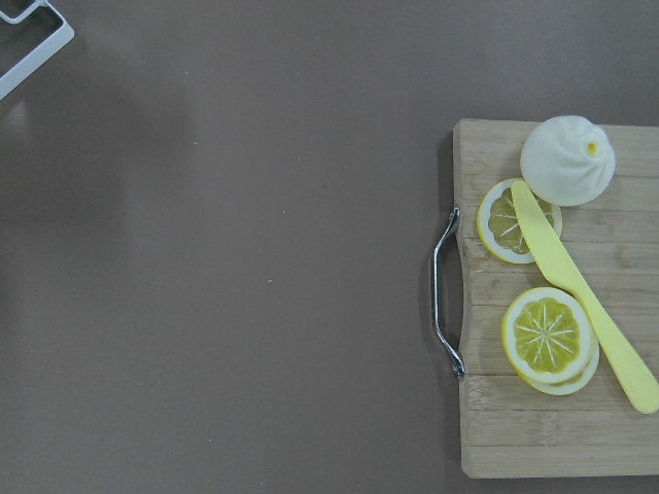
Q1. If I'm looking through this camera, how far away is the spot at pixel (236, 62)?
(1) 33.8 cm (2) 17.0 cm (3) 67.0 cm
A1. 1

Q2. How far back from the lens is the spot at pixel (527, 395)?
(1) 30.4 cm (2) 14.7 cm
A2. 1

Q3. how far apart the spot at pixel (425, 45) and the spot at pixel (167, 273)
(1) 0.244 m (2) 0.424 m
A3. 1

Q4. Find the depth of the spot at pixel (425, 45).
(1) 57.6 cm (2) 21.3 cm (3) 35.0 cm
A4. 3

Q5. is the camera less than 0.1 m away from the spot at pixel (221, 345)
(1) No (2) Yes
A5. 1

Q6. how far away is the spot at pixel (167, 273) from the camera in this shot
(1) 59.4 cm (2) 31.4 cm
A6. 2

